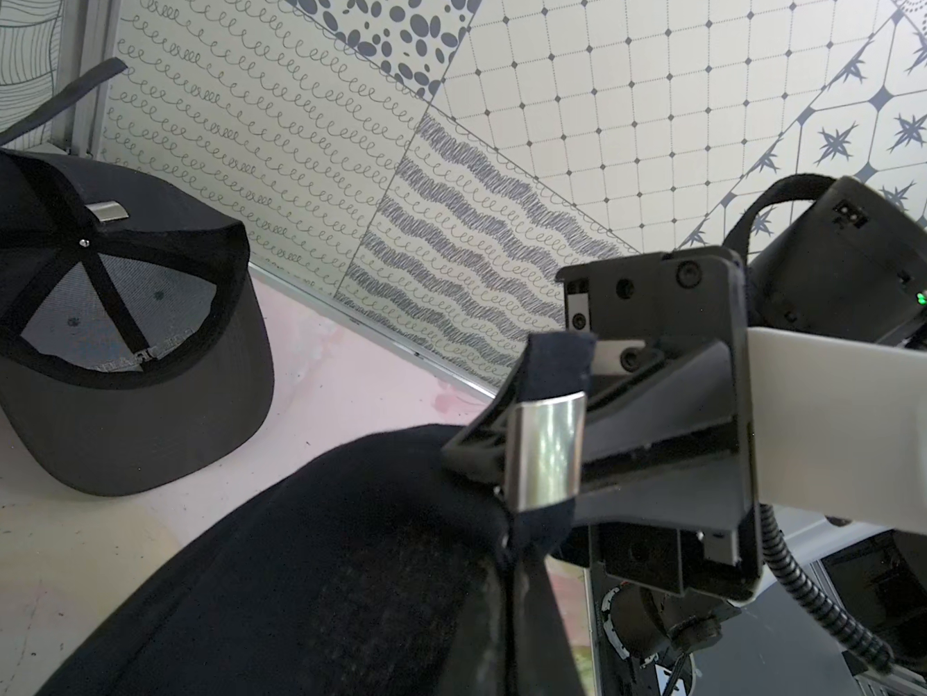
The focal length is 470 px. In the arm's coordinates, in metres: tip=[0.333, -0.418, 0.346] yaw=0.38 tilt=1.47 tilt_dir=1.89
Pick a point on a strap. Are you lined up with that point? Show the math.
Strap: pixel (556, 359)
Going straight down, the gripper lands at: (510, 573)
Gap right in the picture ≈ -0.012 m (measured in the arm's xy plane; from this camera angle, the point appears right of the landing spot)
Gap up in the picture ≈ 0.019 m
Picture right, in the arm's axes = (cos(yaw), sin(yaw)) = (cos(0.38), sin(0.38)) = (0.929, 0.371)
Picture up, in the arm's axes = (-sin(yaw), cos(yaw)) = (-0.371, 0.929)
Move = gap right × picture right + gap up × picture up = -0.012 × (0.929, 0.371) + 0.019 × (-0.371, 0.929) = (-0.018, 0.013) m
Goal = tip + move = (0.333, -0.418) + (-0.018, 0.013) = (0.315, -0.405) m
Distance to move = √((-0.018)² + 0.013²) = 0.022 m
Lined up (within 0.02 m)? 0.022 ≥ 0.02, so no
